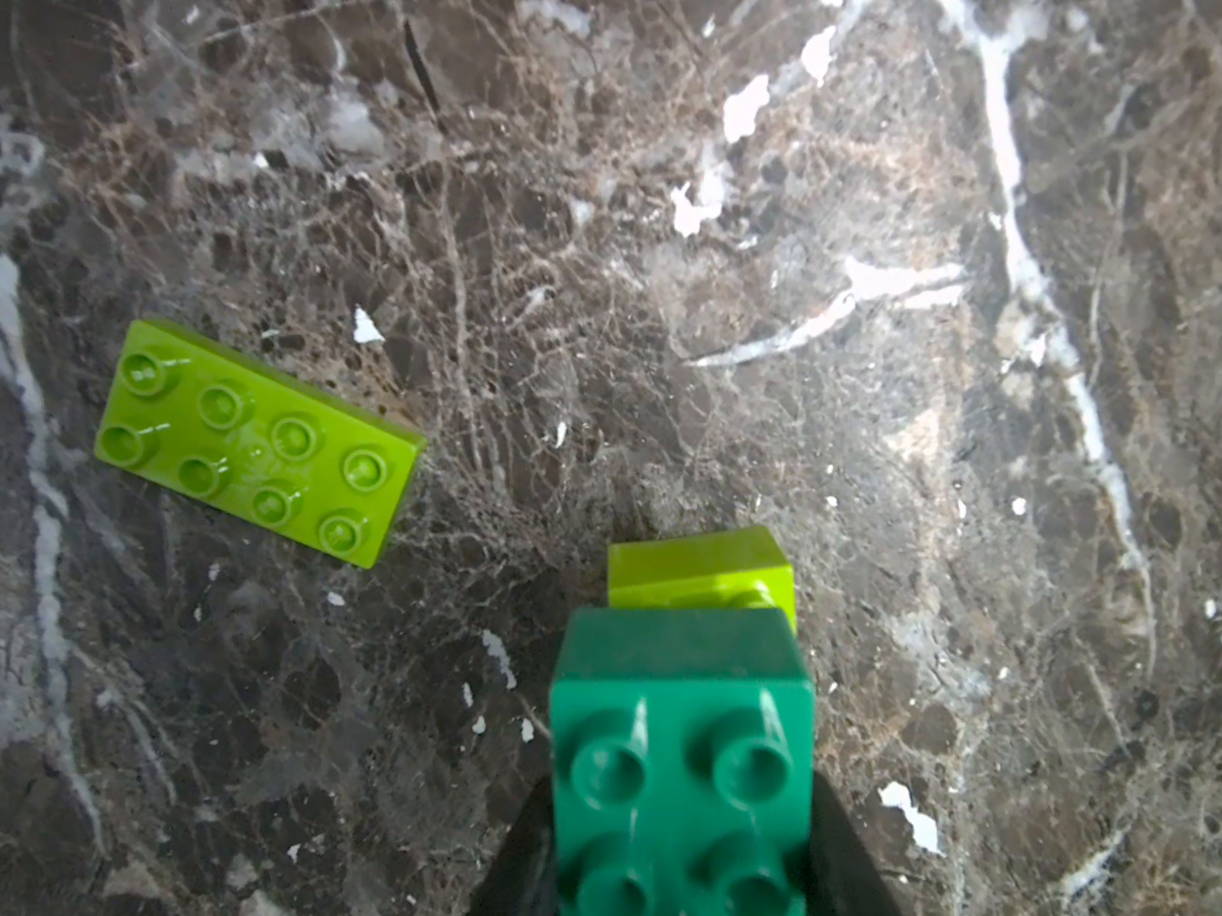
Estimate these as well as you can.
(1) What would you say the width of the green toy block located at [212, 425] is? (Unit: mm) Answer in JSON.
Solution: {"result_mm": 33}
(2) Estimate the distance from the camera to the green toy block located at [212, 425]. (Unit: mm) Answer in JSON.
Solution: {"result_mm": 133}
